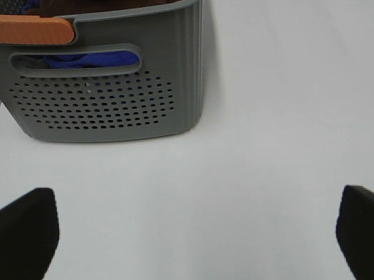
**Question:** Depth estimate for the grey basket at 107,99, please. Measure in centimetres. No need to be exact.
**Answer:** About 38 cm

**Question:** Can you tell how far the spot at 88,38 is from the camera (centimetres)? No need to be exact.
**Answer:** About 31 cm

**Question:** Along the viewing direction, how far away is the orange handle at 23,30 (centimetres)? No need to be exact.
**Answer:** About 29 cm

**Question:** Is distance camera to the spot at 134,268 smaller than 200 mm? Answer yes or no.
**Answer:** No

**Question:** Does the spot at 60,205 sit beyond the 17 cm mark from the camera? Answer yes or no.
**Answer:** Yes

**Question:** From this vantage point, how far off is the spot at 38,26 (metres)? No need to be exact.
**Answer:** About 0.29 m

